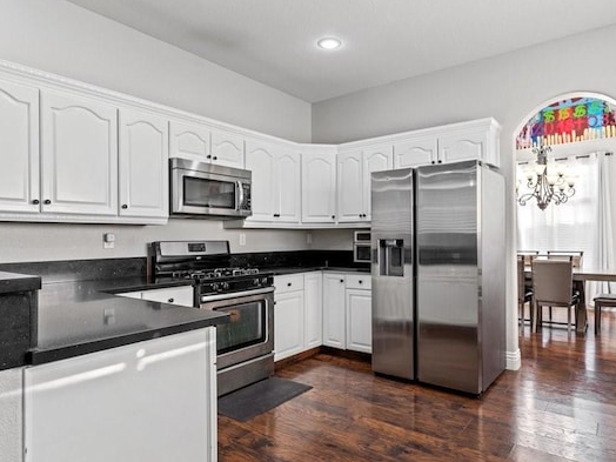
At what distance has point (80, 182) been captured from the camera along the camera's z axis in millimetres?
2861

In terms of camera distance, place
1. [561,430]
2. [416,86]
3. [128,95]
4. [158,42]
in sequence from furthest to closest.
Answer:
[416,86] → [158,42] → [128,95] → [561,430]

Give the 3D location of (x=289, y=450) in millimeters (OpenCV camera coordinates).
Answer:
(-102, 1267, 2412)

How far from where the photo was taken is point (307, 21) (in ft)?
10.9

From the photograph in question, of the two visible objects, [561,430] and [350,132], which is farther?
[350,132]

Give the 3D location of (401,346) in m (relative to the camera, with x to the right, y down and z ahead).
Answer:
(0.81, 0.99, 3.56)

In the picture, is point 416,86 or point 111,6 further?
point 416,86

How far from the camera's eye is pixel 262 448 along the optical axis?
96.5 inches

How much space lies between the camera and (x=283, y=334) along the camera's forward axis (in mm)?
3969

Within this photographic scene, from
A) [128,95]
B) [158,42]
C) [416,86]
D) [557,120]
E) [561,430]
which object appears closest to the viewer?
[561,430]

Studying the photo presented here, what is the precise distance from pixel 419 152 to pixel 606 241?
4.33m

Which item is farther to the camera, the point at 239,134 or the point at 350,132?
the point at 350,132

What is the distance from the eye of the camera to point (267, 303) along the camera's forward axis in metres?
3.71

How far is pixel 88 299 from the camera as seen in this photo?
210cm

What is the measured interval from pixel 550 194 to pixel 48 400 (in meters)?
6.33

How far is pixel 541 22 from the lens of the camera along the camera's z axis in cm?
328

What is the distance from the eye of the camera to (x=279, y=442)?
8.25ft

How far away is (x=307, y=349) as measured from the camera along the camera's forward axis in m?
4.25

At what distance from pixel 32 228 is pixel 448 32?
344 cm

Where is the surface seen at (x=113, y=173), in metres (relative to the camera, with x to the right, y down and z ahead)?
(-1.35, -0.40, 3.03)

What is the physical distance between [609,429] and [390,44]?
332cm

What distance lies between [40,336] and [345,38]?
10.5 ft

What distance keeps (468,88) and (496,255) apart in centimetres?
169
